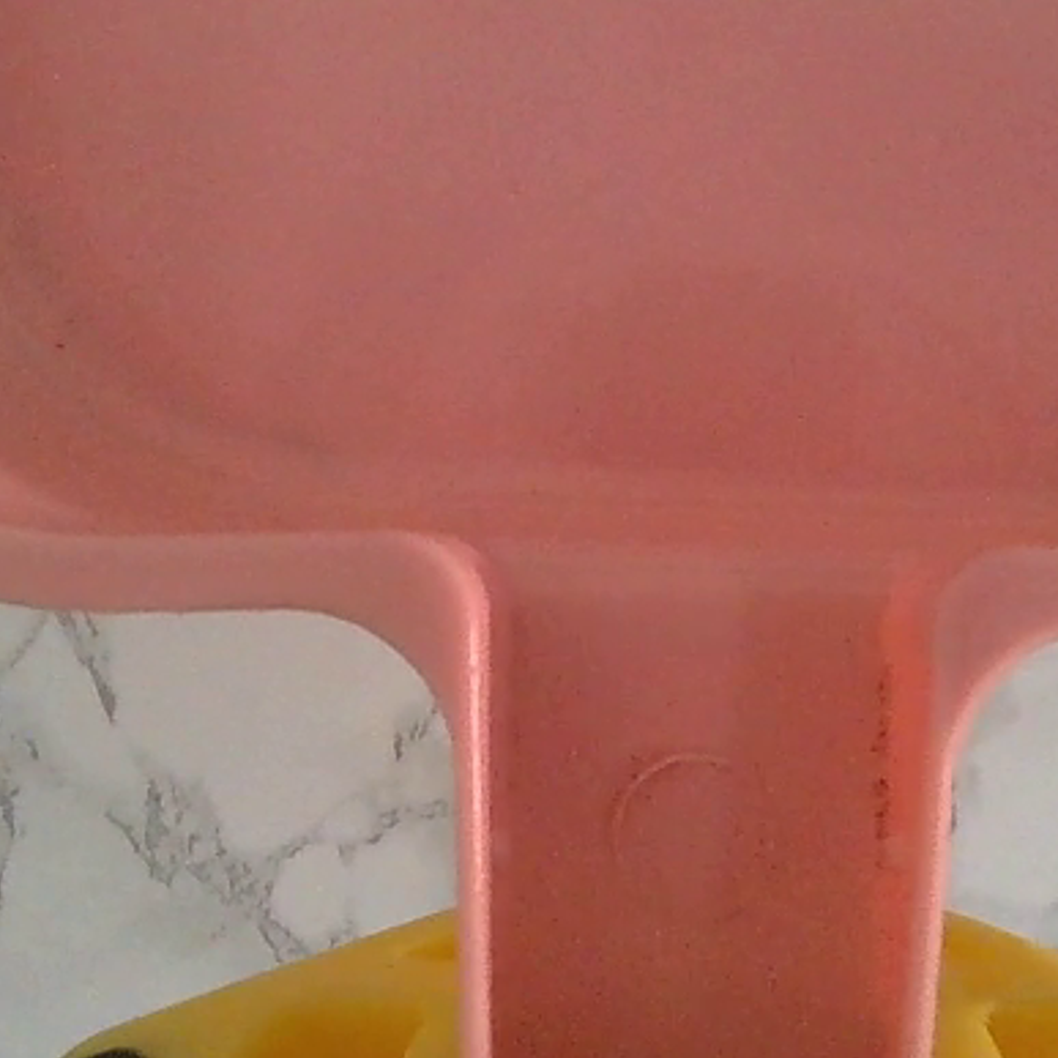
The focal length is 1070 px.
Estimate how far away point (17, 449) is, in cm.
7.4
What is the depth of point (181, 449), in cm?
8.8
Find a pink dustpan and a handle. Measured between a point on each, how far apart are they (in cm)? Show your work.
Pink dustpan: pixel (723, 354), depth ≈ 9.4 cm
Handle: pixel (703, 865), depth ≈ 6.0 cm
Offset in the image plane ≈ 3.7 cm
Depth offset = 9.4 − 6.0 = 3.4 cm
Straight-line distance = √(offset in the image plane² + depth offset²) = √(3.7² + 3.4²) = 5.0 cm
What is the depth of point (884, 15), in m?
0.089
